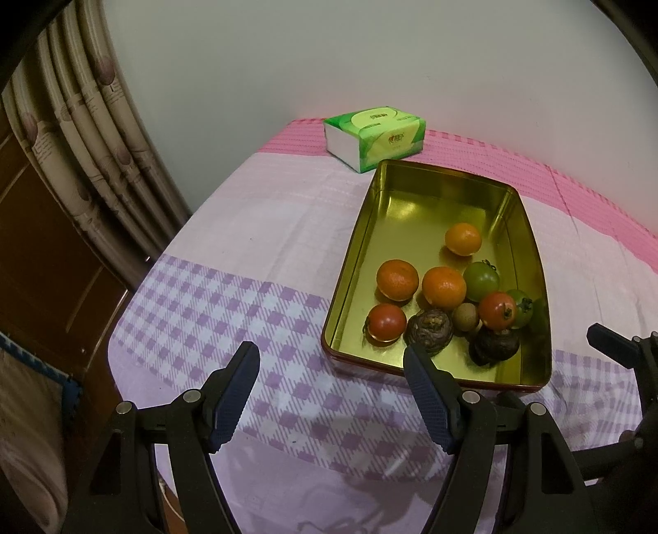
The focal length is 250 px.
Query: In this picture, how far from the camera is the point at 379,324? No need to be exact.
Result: Approximately 0.19m.
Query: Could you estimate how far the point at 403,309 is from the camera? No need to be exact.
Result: Approximately 0.22m.
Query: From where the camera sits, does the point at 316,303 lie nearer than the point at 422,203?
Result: Yes.
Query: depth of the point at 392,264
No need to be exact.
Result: Approximately 0.21m.
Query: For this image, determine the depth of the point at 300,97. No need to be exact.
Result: Approximately 0.45m.
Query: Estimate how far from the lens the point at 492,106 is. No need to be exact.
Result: Approximately 0.31m.
